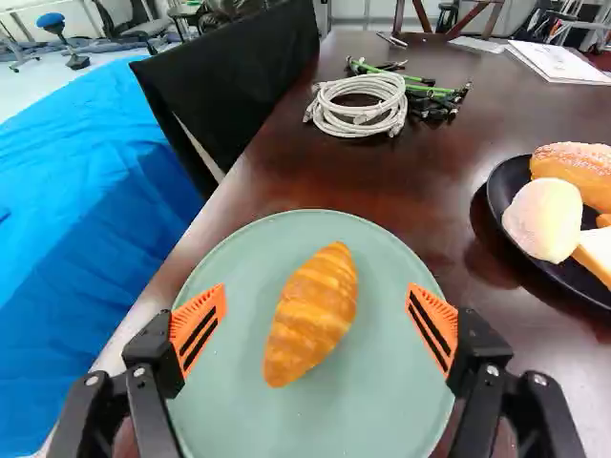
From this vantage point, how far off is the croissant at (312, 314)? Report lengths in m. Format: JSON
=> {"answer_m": 0.182}
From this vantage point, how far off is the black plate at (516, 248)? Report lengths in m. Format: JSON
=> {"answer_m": 0.265}
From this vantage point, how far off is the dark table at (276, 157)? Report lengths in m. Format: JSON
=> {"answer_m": 0.375}
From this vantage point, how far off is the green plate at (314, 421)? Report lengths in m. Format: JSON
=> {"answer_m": 0.172}
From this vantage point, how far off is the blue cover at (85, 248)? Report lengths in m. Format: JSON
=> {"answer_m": 0.630}
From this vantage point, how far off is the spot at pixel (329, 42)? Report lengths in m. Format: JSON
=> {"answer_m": 0.727}
